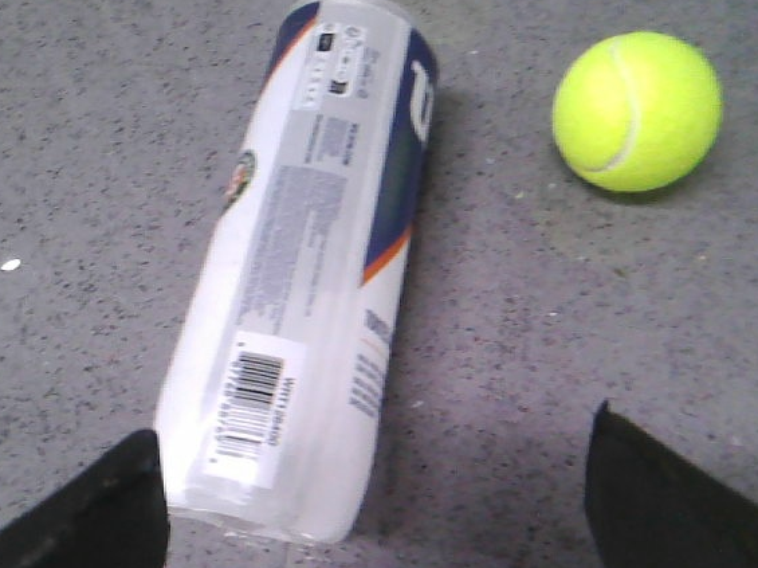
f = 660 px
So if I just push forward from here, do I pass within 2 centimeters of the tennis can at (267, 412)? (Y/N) N.
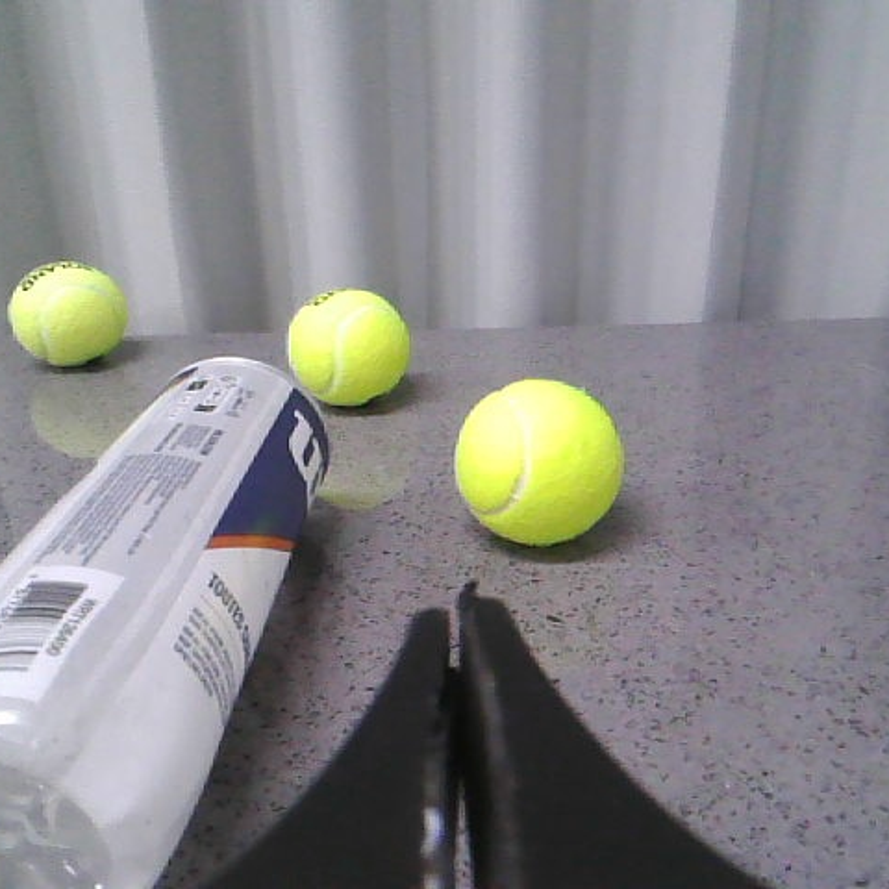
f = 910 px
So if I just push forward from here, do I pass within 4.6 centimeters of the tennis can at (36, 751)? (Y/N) N.
